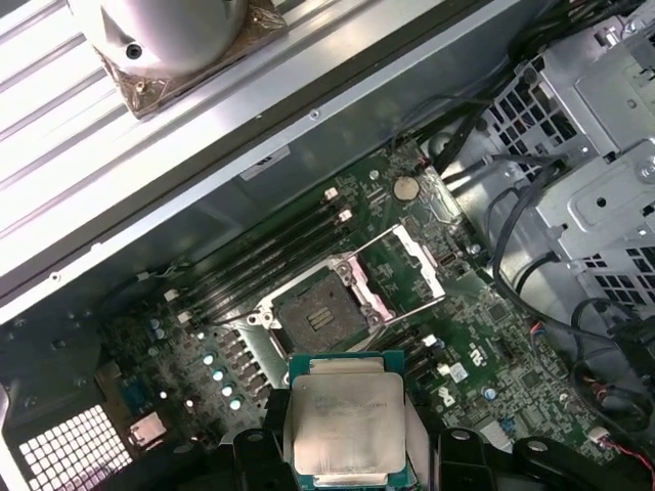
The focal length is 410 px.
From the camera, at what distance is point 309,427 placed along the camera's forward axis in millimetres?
154

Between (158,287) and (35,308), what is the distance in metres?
0.117

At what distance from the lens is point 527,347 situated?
1.048ft

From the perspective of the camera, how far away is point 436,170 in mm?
339

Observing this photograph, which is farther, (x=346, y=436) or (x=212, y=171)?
(x=212, y=171)

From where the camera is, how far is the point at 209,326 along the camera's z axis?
325 mm

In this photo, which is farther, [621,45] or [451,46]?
[621,45]

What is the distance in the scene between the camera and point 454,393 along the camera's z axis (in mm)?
318

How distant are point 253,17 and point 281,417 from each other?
346 millimetres

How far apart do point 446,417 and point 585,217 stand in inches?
7.06

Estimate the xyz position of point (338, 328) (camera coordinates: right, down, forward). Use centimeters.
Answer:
(1.0, 6.2, 31.9)

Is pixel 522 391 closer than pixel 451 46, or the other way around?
pixel 451 46

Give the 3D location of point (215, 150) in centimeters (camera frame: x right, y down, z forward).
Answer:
(-4.9, -4.5, 18.2)

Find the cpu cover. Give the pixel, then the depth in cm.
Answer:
[404, 268], 32.6 cm

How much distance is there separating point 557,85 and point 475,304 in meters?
0.165

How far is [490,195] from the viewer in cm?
34.3

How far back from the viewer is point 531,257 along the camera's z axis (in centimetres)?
33.8

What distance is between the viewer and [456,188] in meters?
0.343
